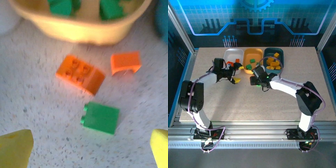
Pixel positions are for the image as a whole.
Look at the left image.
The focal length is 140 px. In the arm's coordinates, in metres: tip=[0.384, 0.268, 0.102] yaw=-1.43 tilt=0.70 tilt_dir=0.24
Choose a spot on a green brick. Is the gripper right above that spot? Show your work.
Green brick: at (100, 118)
Spot straight below the gripper: (96, 128)
Offset right in the picture ~ 0.006 m
Offset up in the picture ~ 0.011 m
Picture right, in the arm's axes = (cos(yaw), sin(yaw)) = (cos(-1.43), sin(-1.43)) = (0.140, -0.990)
Picture up, in the arm's axes = (-sin(yaw), cos(yaw)) = (0.990, 0.140)
Move = offset right * picture right + offset up * picture up = 0.006 * (0.140, -0.990) + 0.011 * (0.990, 0.140) = (0.012, -0.004) m
New position = tip + move = (0.384, 0.268) + (0.012, -0.004) = (0.396, 0.264) m
Distance to move = sqrt(0.012**2 + (-0.004)**2) = 0.013 m
Lined up (within 0.02 m)? 0.013 < 0.02, so yes
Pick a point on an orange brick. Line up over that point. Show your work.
Orange brick: at (80, 74)
Spot straight below the gripper: (96, 128)
Offset right in the picture ~ -0.019 m
Offset up in the picture ~ 0.065 m
Picture right, in the arm's axes = (cos(yaw), sin(yaw)) = (cos(-1.43), sin(-1.43)) = (0.140, -0.990)
Picture up, in the arm's axes = (-sin(yaw), cos(yaw)) = (0.990, 0.140)
Move = offset right * picture right + offset up * picture up = -0.019 * (0.140, -0.990) + 0.065 * (0.990, 0.140) = (0.062, 0.028) m
New position = tip + move = (0.384, 0.268) + (0.062, 0.028) = (0.446, 0.296) m
Distance to move = sqrt(0.062**2 + 0.028**2) = 0.068 m
Already lined up (within 0.02 m)? 0.068 >= 0.02, so no
